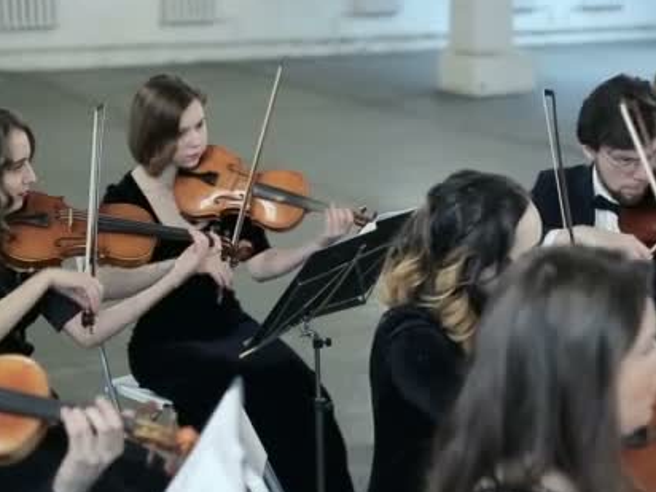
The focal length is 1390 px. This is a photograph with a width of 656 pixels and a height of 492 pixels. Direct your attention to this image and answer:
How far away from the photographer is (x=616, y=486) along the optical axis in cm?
153

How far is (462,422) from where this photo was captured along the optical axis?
1.58m

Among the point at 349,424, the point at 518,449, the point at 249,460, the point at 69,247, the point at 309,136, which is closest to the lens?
the point at 518,449

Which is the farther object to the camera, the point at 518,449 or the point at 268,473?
the point at 268,473

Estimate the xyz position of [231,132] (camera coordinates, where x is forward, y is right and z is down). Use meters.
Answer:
(7.43, -0.52, -0.61)

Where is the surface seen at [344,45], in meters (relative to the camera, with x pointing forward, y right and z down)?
(10.75, 0.13, -1.56)

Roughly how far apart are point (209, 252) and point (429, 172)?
361cm

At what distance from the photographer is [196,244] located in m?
3.03

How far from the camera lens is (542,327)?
4.99 ft

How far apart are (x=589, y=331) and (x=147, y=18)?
8.80m

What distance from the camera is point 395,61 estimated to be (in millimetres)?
10345

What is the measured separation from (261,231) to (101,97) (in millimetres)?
5352

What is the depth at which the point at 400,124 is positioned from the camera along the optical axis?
786cm

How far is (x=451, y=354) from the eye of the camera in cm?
226

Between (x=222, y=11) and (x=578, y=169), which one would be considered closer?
(x=578, y=169)

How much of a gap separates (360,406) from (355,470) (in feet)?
1.30

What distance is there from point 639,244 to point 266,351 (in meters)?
0.89

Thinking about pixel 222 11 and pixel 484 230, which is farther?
pixel 222 11

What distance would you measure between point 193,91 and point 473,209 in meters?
1.16

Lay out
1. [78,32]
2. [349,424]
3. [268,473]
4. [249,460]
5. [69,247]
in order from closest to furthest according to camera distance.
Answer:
1. [249,460]
2. [268,473]
3. [69,247]
4. [349,424]
5. [78,32]

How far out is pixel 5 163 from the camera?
2671mm

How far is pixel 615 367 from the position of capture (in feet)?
4.98

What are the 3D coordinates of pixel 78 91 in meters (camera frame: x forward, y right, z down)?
(8.82, -1.58, -0.98)
